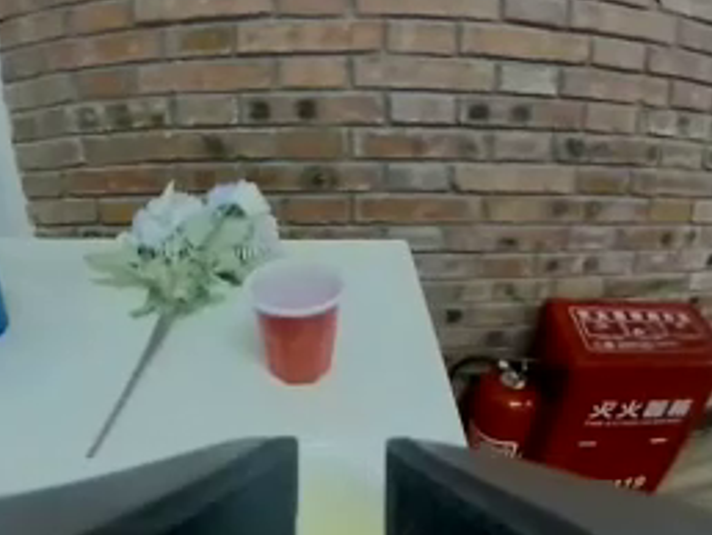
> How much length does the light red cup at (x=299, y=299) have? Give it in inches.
around 3 inches
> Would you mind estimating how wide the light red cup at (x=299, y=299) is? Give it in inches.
around 2 inches
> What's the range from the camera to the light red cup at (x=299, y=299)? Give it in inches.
around 11 inches
